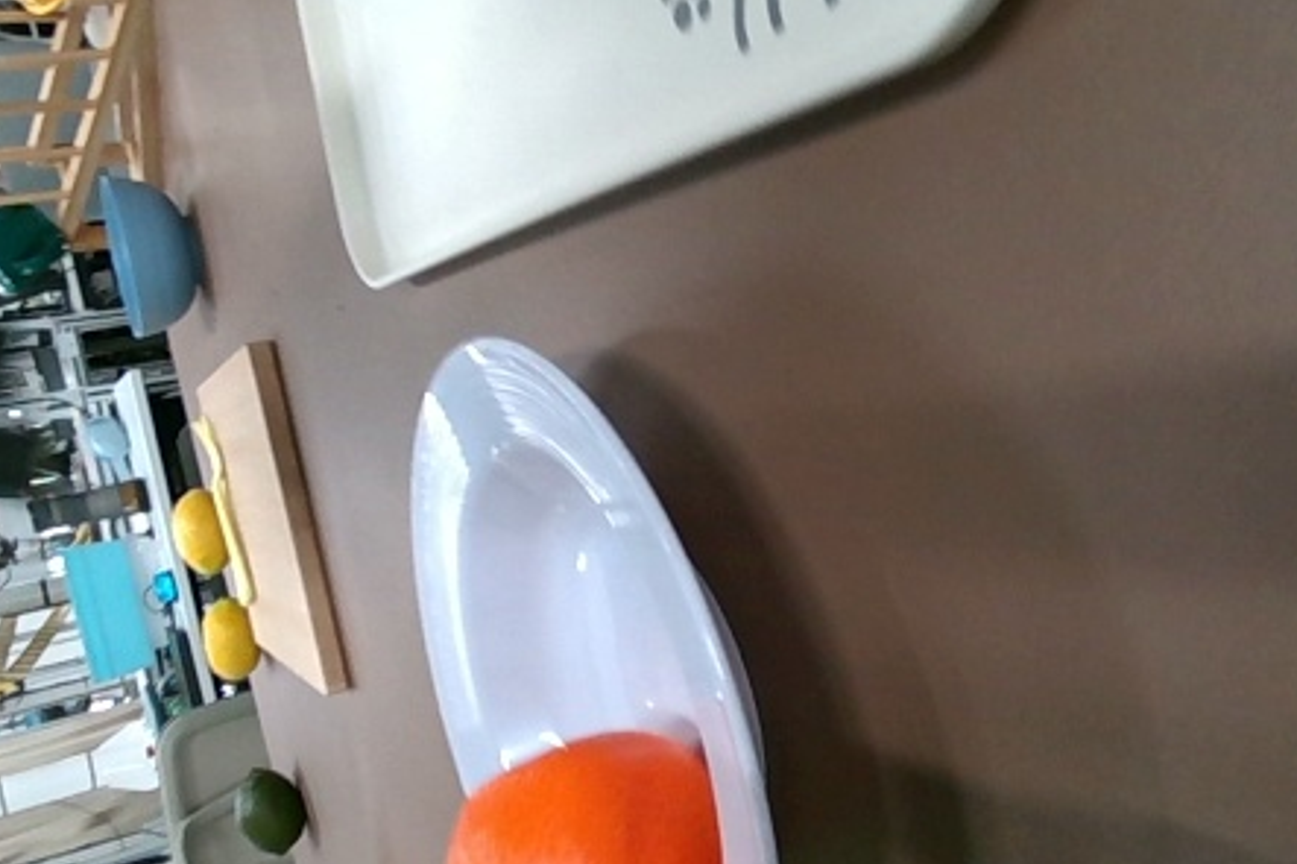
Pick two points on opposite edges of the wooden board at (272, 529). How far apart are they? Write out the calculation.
Actual span ≈ 24.3 cm
Edge pixels: (231, 354), (309, 685)
Apparent span = √((309 - 231)² + (685 - 354)²) = 340 px
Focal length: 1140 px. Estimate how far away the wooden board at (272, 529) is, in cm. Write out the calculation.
Depth = focal length · actual span / apparent span = 1140 · 24.3 / 340 = 81.5 cm
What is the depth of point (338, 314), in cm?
57.2
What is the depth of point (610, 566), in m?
0.325
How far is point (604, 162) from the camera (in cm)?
28.4
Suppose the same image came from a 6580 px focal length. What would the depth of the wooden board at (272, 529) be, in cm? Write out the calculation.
Depth = focal length · actual span / apparent span = 6580 · 24.3 / 340 = 470.3 cm
